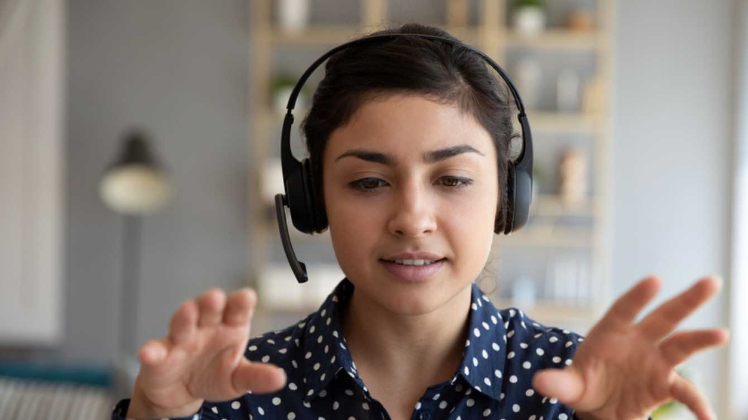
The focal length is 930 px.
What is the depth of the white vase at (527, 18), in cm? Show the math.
Opposite edges: (512, 20), (545, 20)
Physical size ~ 16.3 cm
Apparent size = 545 - 512 = 33 px
Distance = focal length * physical size / apparent size = 930 * 16.3 / 33 = 459.4 cm
